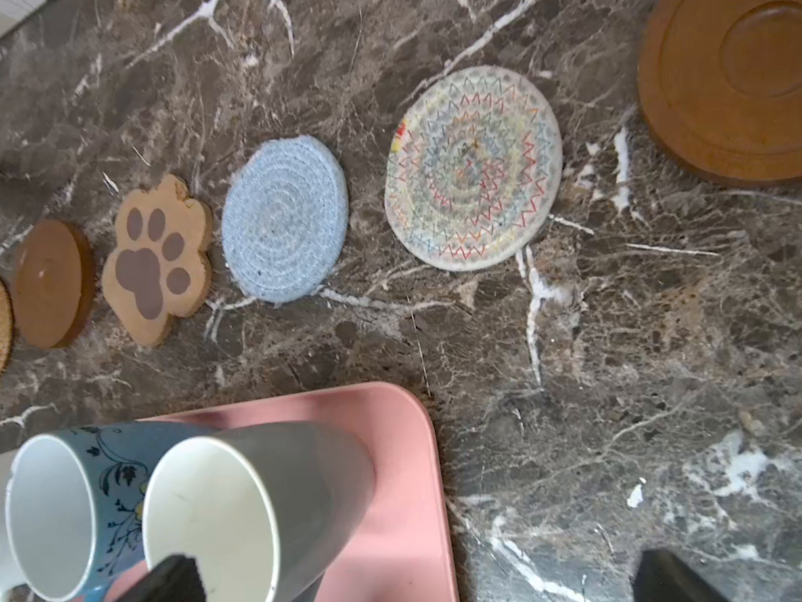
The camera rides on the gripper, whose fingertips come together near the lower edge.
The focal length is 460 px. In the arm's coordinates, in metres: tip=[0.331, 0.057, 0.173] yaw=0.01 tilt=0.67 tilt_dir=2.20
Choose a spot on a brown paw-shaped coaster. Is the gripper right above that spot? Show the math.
Brown paw-shaped coaster: at (156, 259)
Spot straight below the gripper: (542, 438)
Gap right in the image ≈ -0.293 m
Gap up in the image ≈ 0.110 m
Image right, in the arm's axes = (cos(yaw), sin(yaw)) = (cos(0.01), sin(0.01)) = (1.000, 0.010)
Image up, in the arm's axes = (-sin(yaw), cos(yaw)) = (-0.010, 1.000)
Move = gap right × image right + gap up × image up = -0.293 × (1.000, 0.010) + 0.110 × (-0.010, 1.000) = (-0.294, 0.107) m
Goal = tip + move = (0.331, 0.057) + (-0.294, 0.107) = (0.037, 0.164) m
Length of the move = √((-0.294)² + 0.107²) = 0.313 m
Lined up (within 0.02 m)? 0.313 ≥ 0.02, so no
